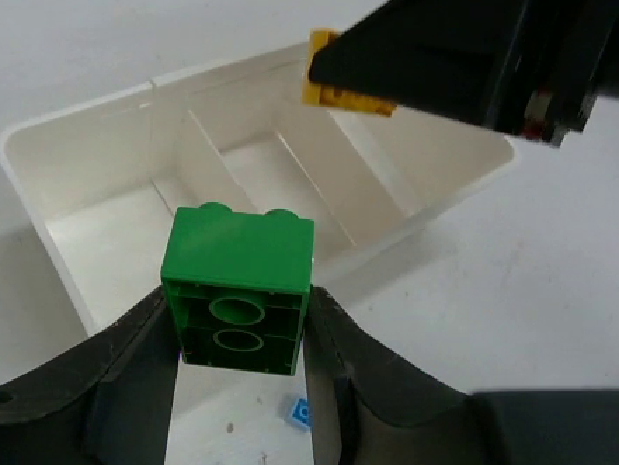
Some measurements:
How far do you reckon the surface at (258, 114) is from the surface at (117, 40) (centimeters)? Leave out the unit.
13.6
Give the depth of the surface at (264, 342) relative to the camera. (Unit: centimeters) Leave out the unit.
14.3
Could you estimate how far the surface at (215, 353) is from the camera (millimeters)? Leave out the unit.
151
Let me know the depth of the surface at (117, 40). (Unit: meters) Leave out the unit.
0.419
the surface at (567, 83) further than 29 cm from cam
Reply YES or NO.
NO.
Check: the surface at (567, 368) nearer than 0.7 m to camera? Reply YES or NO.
YES.
